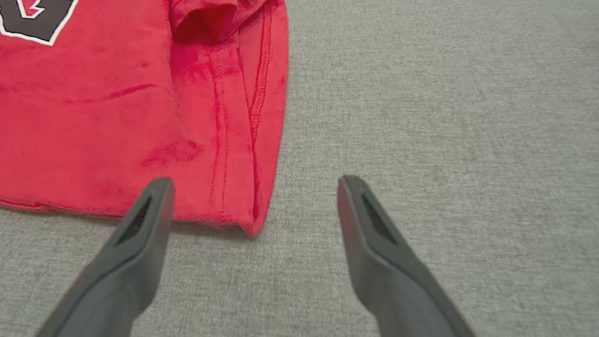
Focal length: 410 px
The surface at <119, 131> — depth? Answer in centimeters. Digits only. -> 17.1
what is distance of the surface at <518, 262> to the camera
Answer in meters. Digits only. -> 0.149
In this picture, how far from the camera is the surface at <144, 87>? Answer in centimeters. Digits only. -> 18.2
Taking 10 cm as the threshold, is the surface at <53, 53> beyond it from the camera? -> yes
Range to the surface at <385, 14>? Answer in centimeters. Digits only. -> 27.4
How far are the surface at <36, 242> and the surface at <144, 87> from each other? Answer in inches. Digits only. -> 3.2
